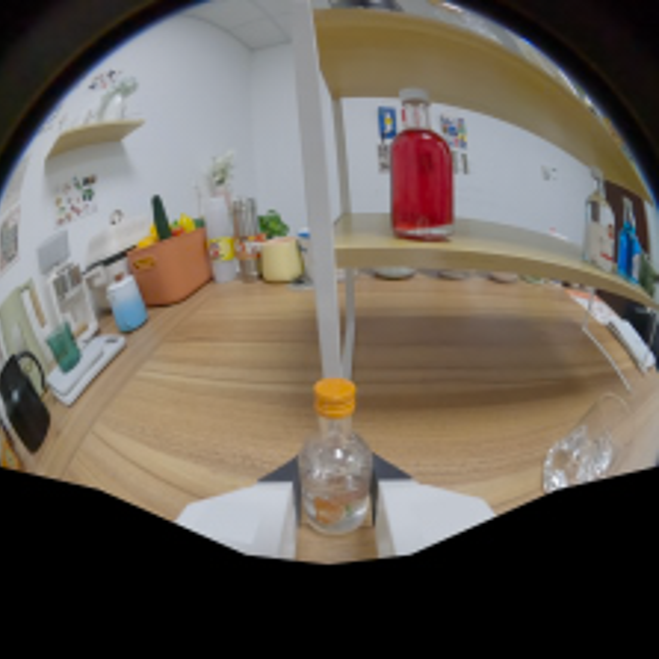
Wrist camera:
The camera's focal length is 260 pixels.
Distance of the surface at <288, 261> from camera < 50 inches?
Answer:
Yes.
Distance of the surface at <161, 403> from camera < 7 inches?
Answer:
No.
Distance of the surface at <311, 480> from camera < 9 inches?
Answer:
Yes.
